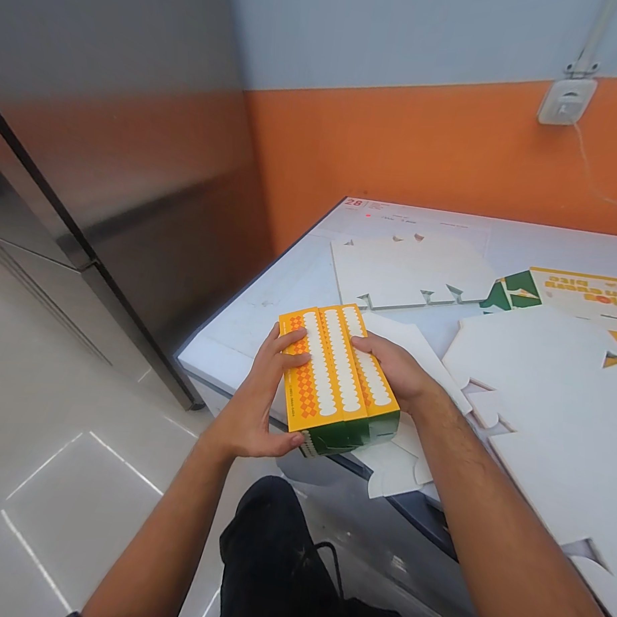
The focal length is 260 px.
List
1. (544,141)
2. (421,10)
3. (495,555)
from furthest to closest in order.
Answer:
(421,10) → (544,141) → (495,555)

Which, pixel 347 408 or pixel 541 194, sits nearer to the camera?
pixel 347 408

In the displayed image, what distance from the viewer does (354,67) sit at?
1.009 meters

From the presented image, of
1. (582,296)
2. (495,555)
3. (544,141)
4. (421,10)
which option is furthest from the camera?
(421,10)

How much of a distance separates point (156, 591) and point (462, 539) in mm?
322

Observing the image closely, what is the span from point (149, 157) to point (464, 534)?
53.17 inches

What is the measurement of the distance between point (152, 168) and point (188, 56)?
15.72 inches

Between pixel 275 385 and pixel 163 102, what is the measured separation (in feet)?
3.766

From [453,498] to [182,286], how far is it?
132.1 cm

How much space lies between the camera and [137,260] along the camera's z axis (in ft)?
3.536

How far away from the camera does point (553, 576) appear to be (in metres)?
0.213

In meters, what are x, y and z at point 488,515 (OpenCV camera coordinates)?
(0.167, 0.192, 0.246)

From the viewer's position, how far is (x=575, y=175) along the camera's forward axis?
71.5 cm

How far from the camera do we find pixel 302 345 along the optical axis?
0.351m

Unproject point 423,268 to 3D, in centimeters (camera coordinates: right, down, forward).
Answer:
(26.3, -9.1, 60.5)

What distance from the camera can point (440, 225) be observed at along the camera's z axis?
2.560ft

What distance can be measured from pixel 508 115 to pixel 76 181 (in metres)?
1.349

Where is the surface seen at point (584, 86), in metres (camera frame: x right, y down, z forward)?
(0.611, -0.492, 0.587)

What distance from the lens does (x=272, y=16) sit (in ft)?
2.934

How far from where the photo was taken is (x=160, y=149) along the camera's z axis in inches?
40.80

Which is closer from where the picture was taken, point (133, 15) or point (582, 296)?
point (582, 296)

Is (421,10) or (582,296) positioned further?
(421,10)

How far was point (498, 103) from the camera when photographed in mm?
770
